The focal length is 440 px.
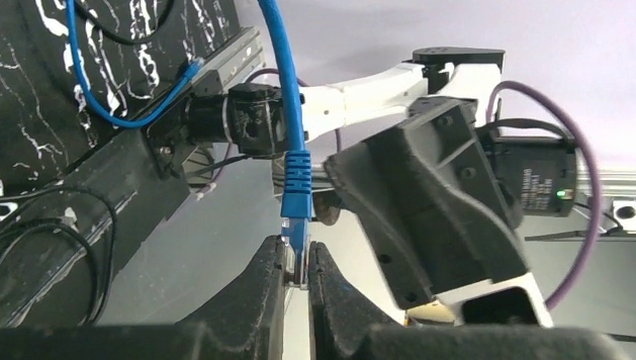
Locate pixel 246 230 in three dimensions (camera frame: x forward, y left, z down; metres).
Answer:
(0.763, 0.126, 0.088)

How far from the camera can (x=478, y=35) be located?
70.6 cm

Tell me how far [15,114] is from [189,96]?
24.2cm

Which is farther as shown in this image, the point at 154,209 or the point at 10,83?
the point at 154,209

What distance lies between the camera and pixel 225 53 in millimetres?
675

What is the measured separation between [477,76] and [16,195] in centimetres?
49.7

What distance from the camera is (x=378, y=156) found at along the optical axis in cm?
18.7

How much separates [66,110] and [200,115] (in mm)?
178

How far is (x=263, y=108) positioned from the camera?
1.642ft

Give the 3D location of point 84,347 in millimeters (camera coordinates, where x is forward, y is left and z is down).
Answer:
(31, 17, 12)

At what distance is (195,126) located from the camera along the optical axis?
1.771 feet

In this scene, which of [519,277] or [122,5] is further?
[122,5]

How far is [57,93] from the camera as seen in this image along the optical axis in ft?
1.195

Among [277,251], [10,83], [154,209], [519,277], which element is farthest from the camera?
[154,209]

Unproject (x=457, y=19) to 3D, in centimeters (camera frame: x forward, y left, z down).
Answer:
(70.0, -21.9, -25.1)

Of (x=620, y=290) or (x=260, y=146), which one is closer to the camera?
(x=260, y=146)

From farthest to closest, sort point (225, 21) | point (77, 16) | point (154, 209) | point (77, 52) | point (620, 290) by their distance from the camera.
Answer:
1. point (620, 290)
2. point (225, 21)
3. point (154, 209)
4. point (77, 16)
5. point (77, 52)

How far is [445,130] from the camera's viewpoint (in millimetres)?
218

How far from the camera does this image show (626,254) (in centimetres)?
327.1

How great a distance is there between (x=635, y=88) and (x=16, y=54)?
0.819 m

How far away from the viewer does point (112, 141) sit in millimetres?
432

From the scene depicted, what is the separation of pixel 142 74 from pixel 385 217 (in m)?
0.383

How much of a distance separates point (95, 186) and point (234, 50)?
37.1 centimetres
